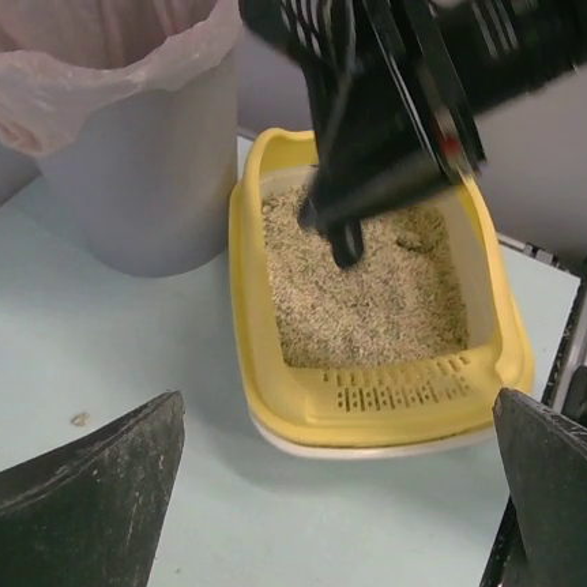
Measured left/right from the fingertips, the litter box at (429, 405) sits 76 mm to the right.
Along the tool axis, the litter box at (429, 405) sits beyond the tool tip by 164 mm.
